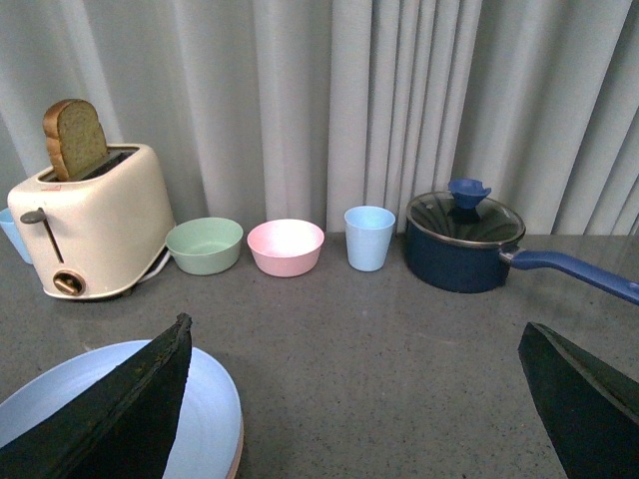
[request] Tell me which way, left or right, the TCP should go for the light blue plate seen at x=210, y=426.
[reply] left
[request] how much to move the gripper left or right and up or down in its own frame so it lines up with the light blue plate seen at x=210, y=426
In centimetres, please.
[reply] 10.9 centimetres to the left, 25.6 centimetres down
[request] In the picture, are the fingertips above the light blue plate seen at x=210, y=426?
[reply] yes
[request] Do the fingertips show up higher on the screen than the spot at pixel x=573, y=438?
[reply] yes
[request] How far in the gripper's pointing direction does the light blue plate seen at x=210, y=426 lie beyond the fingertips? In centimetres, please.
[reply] 15.4 centimetres
